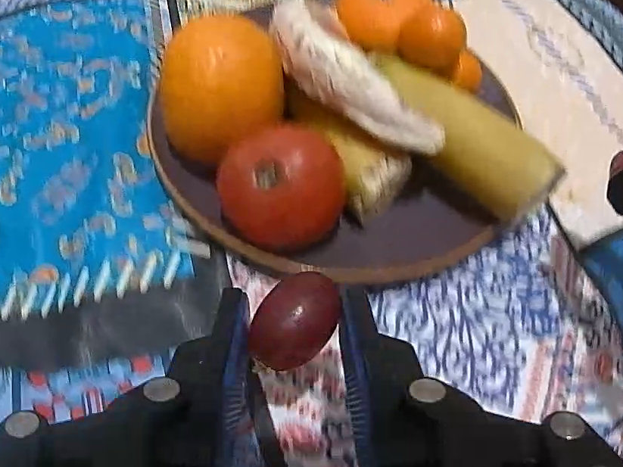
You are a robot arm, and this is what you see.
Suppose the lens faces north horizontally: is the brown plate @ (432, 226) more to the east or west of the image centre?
East.
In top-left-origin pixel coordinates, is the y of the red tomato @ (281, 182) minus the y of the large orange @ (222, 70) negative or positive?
Positive.
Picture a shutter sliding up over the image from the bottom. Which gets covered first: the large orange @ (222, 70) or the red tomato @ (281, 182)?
The red tomato.
